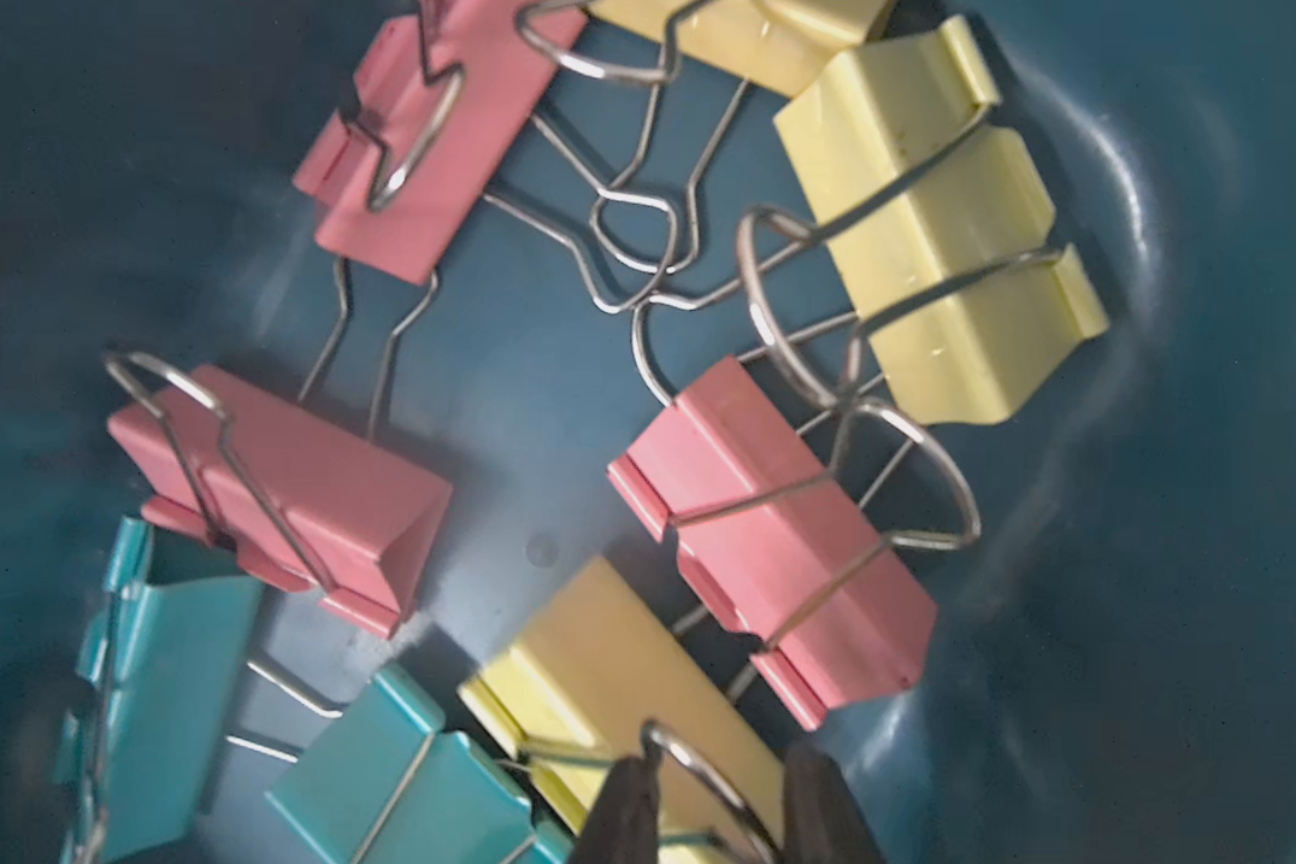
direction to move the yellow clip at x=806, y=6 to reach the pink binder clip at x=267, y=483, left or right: left
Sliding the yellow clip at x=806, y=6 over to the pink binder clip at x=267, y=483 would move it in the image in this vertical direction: down.
